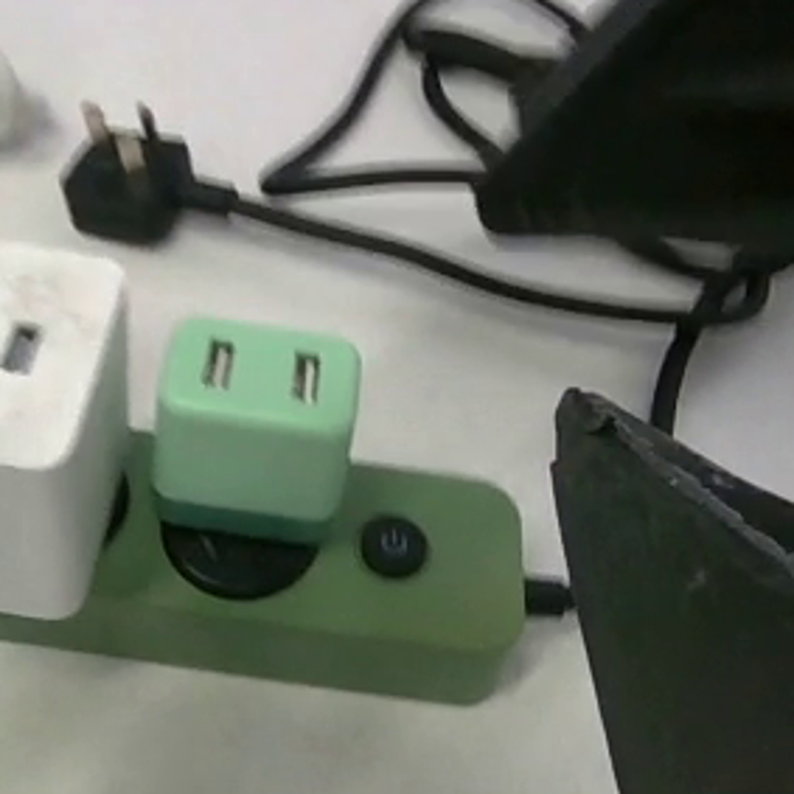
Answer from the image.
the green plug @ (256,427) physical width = 38 mm.
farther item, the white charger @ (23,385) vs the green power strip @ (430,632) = The green power strip.
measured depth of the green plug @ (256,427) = 217 mm.
